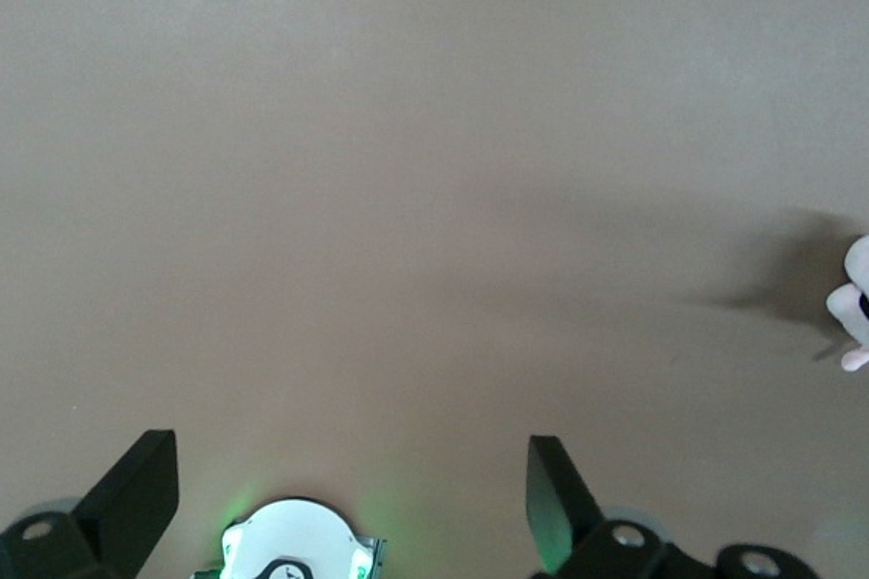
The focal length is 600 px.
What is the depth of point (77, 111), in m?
0.59
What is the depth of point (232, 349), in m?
0.66
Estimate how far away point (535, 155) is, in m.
0.58
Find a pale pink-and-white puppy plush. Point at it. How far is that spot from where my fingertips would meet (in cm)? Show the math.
Where the fingertips would meet: pixel (352, 472), depth ≈ 16.4 cm
Pale pink-and-white puppy plush: pixel (854, 326), depth ≈ 58.6 cm
Forward = object depth - fingertip depth = 58.6 - 16.4 = 42.2 cm
Right of the fingertips ≈ 47.2 cm
Down from the fingertips ≈ 1.6 cm
Total distance = √(forward² + right² + down²) = √(42.2² + 47.2² + 1.6²) = 63.3 cm
